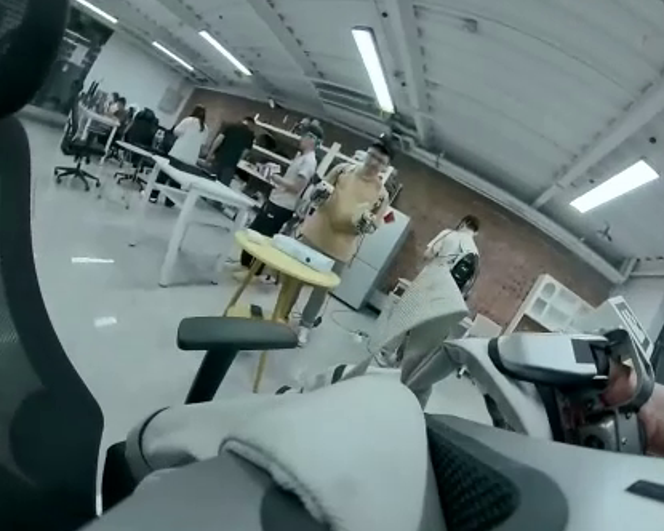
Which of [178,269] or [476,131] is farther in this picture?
[476,131]

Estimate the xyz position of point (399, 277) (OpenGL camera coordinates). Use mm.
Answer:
(1087, -189, -3864)

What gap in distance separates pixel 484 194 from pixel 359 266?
2.243 m

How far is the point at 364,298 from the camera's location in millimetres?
3540

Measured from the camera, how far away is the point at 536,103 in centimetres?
152.9

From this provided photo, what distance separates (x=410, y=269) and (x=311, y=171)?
2248mm

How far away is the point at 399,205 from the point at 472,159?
1.429m

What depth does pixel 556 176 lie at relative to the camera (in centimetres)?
212.4

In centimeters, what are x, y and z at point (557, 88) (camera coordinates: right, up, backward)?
(170.1, 158.3, -122.4)

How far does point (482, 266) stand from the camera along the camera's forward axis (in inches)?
129.12

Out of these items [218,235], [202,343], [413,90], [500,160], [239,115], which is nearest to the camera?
[202,343]

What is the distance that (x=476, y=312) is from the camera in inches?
129.30

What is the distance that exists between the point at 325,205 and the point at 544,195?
112.01 inches

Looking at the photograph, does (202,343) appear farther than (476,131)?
No

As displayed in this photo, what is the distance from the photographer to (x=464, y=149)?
10.551ft

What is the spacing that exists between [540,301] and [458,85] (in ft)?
10.041

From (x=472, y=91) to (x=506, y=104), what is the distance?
0.396 metres

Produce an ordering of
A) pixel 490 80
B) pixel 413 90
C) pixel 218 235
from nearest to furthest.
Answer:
pixel 490 80 → pixel 413 90 → pixel 218 235

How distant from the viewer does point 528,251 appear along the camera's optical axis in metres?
2.941

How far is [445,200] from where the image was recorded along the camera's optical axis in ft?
11.760

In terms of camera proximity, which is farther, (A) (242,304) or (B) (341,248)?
(A) (242,304)

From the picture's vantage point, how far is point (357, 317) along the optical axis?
10.927 ft

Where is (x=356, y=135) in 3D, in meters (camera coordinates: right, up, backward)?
(0.343, 2.418, -4.301)
